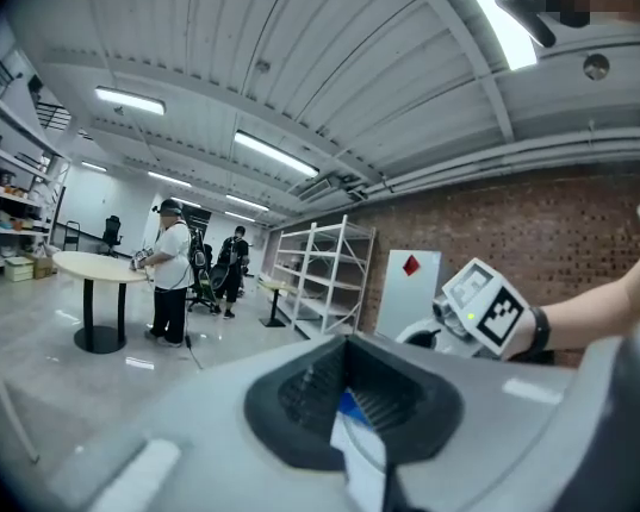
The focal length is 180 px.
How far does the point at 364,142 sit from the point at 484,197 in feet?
5.178

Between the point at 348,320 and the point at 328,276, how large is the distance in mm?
971

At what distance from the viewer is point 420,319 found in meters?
1.276

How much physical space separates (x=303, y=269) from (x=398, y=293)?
189.9 cm

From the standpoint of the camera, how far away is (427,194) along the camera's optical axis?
2031 mm

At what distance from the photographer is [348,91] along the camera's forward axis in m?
1.304

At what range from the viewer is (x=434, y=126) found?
1.387 meters

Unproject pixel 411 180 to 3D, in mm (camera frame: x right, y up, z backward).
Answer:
(1135, 948, -1951)

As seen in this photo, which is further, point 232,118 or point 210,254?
point 210,254

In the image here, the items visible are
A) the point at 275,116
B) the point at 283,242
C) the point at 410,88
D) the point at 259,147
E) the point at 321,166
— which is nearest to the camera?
the point at 410,88

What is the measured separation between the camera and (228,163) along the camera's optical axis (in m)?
3.154

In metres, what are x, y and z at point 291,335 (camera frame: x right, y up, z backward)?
(-0.478, -1.293, -2.812)

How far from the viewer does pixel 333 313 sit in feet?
7.598

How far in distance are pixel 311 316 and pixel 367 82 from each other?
355.1 centimetres

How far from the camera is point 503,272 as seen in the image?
1.163 m

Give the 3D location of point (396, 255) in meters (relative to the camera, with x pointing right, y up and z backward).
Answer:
(0.719, 0.002, -1.600)

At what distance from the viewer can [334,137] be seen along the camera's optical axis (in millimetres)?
2048

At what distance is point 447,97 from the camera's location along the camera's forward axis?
1.000 meters

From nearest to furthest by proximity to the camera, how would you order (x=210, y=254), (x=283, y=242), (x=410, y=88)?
1. (x=410, y=88)
2. (x=210, y=254)
3. (x=283, y=242)

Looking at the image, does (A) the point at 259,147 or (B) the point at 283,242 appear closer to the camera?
(A) the point at 259,147

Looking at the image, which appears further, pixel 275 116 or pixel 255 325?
pixel 255 325

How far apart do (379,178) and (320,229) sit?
127.7 cm

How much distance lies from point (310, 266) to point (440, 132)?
341.3 centimetres
